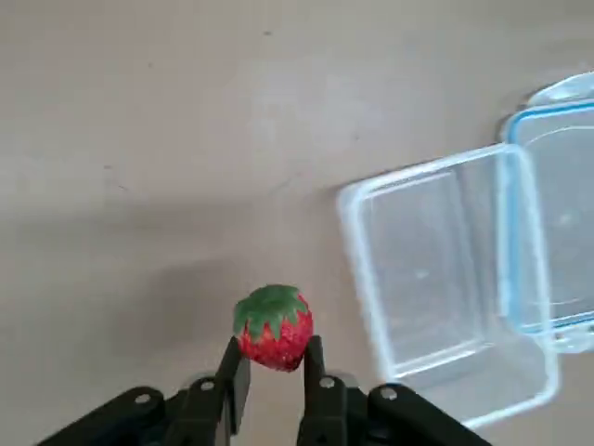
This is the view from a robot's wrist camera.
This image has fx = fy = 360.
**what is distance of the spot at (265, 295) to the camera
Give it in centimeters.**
14.9 cm

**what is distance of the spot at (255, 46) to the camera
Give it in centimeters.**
26.4 cm

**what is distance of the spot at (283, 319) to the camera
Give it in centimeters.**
13.7 cm

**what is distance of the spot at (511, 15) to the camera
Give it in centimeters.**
28.3 cm

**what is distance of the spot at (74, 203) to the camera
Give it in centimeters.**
26.7 cm

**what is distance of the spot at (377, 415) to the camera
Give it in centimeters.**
9.9 cm

